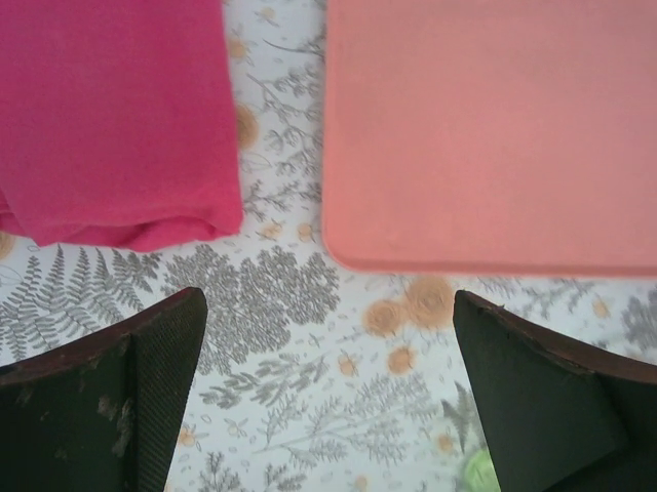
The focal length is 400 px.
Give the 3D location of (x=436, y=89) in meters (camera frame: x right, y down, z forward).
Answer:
(0.096, -0.135, 0.342)

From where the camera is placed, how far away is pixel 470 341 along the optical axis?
0.424ft

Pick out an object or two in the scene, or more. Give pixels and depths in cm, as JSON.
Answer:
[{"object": "cloth", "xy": [113, 113], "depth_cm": 28.3}]

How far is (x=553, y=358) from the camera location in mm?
83

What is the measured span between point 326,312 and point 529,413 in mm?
250

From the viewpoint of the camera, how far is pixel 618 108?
351mm

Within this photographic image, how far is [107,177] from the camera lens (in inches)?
10.99

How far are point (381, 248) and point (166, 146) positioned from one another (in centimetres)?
18.5

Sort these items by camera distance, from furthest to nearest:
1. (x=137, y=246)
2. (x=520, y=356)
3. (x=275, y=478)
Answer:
(x=275, y=478)
(x=137, y=246)
(x=520, y=356)

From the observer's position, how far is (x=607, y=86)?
0.35m

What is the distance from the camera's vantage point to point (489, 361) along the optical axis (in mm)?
115

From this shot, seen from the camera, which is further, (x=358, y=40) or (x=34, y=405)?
(x=358, y=40)

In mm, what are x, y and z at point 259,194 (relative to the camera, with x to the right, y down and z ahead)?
(-54, -44, 336)

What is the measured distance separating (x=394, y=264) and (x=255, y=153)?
0.491 feet

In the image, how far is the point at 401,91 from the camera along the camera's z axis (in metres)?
0.34

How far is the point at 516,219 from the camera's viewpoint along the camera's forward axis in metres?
0.34

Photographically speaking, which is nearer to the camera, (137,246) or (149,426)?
(149,426)

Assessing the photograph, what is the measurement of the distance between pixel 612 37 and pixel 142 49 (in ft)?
1.30
